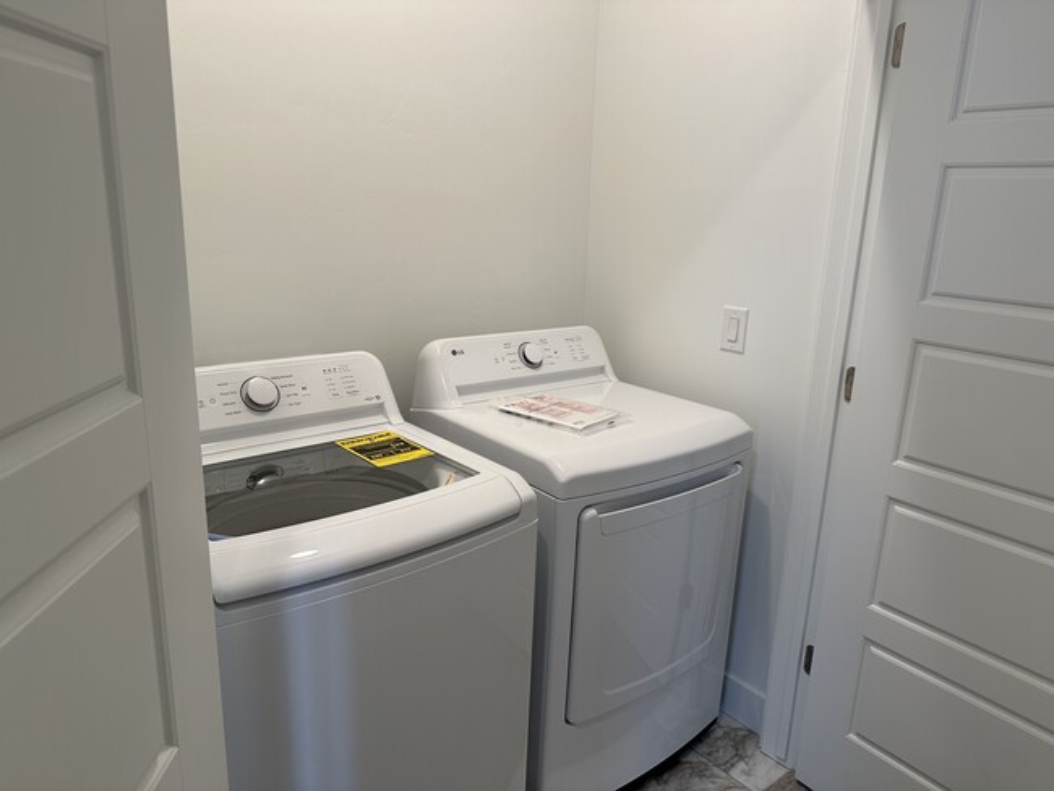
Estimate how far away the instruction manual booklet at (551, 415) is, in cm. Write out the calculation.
Endpoints: (509, 401), (612, 423)
Real span ≈ 25.9 cm
Span in pixels = √((612 − 509)² + (423 − 401)²) = 105 px
Focal length ≈ 730 px
Distance from the camera = focal length × real span / span in pixels = 730 × 25.9 / 105 = 180.1 cm
